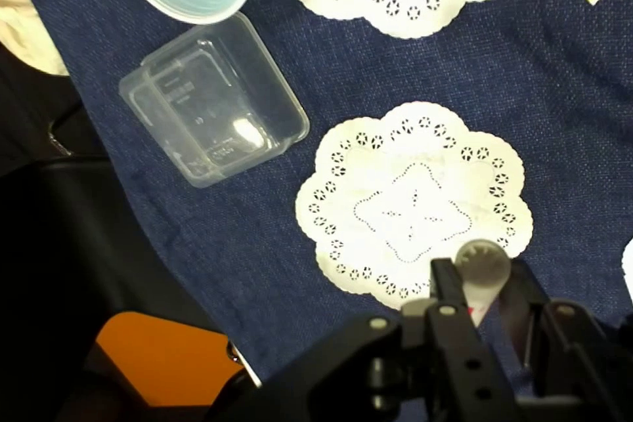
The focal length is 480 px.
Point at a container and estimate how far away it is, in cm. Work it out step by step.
Position in the image: (215, 101)
Edge pixels: (173, 39), (251, 167)
Apparent size = √((251 − 173)² + (167 − 39)²) = 150 px
Actual size ≈ 13.1 cm
Depth = focal length × actual size / apparent size = 480 × 13.1 / 150 = 41.9 cm
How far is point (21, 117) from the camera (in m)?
1.370
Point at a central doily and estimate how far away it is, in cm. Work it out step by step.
Position in the image: (405, 197)
Edge pixels: (313, 240), (515, 151)
Apparent size = √((515 − 313)² + (240 − 151)²) = 221 px
Actual size ≈ 24.0 cm
Depth = focal length × actual size / apparent size = 480 × 24.0 / 221 = 52.1 cm
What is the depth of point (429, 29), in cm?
40.6
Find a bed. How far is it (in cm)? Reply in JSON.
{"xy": [608, 151], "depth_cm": 43.7}
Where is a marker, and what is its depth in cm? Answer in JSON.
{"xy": [483, 264], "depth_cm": 16.1}
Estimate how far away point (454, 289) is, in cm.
14.3
